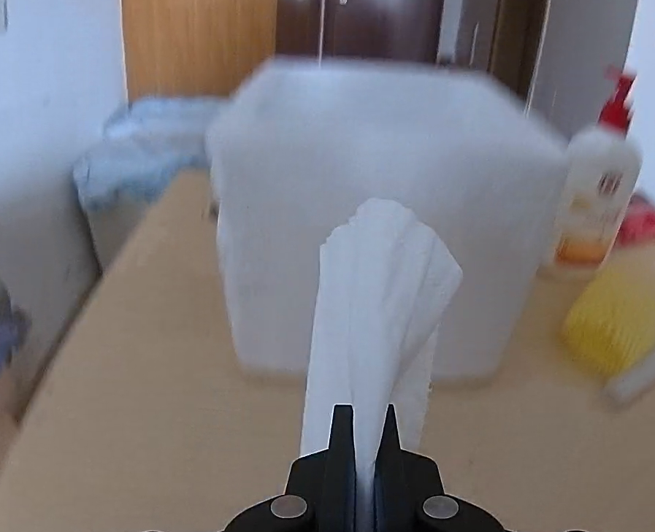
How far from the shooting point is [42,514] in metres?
0.186

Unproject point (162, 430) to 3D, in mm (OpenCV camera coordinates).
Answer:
(-100, 96, 243)

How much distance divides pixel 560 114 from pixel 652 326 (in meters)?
1.894

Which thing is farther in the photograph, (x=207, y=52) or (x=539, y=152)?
(x=207, y=52)

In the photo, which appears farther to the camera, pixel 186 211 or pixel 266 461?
pixel 186 211

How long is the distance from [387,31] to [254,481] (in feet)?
13.235

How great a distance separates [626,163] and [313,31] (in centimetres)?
381.6

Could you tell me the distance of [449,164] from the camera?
19.2cm

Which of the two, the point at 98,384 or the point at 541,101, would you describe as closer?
the point at 98,384

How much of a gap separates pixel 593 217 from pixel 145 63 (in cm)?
162.0

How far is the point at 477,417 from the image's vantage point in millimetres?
255

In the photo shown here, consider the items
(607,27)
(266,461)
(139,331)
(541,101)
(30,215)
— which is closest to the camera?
(266,461)

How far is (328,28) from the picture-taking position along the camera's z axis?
3.566m

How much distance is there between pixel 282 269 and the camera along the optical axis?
0.231 meters

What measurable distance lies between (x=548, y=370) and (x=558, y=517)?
0.379ft

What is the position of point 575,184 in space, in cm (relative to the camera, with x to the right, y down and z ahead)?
(20.4, -7.2, 33.0)

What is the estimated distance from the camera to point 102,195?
3.925ft

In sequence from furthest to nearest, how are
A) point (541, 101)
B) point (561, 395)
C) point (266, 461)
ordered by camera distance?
point (541, 101) > point (561, 395) > point (266, 461)

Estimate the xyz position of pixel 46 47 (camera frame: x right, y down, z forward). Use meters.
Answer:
(-0.791, -0.624, 0.969)

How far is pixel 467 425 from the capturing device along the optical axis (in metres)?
0.250

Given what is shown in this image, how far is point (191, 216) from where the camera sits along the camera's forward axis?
1.480ft

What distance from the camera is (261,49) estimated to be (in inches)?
57.26

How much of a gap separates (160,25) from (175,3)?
102mm
